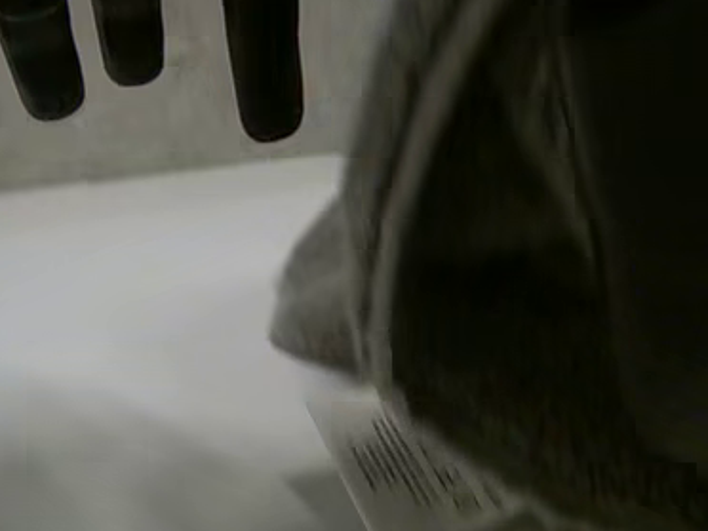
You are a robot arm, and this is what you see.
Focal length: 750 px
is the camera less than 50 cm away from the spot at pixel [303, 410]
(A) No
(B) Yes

(B) Yes

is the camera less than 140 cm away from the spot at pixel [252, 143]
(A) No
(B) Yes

(B) Yes

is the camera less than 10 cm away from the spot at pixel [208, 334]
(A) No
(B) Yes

(A) No

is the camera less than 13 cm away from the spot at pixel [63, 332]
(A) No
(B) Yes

(A) No

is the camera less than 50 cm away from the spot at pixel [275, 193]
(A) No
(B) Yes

(A) No

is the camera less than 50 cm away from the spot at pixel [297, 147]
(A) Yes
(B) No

(B) No

